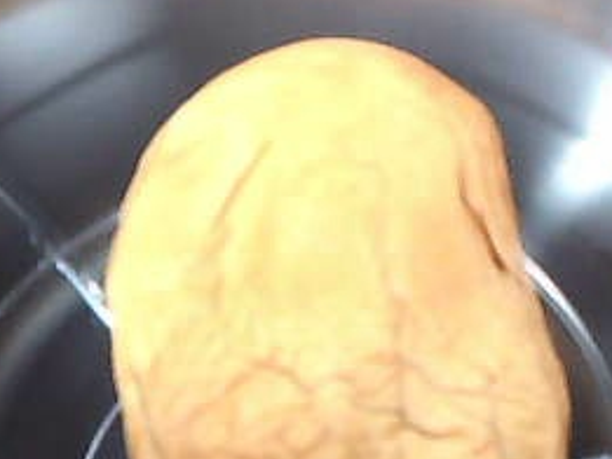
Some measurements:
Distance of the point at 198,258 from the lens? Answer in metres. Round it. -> Approx. 0.10 metres
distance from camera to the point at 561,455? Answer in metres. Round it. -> Approx. 0.10 metres
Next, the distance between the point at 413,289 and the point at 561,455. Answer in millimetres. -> Approx. 24 millimetres
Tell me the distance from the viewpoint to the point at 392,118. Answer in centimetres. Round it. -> Approx. 10 centimetres
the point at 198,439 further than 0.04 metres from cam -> Yes
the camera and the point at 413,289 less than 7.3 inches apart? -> Yes
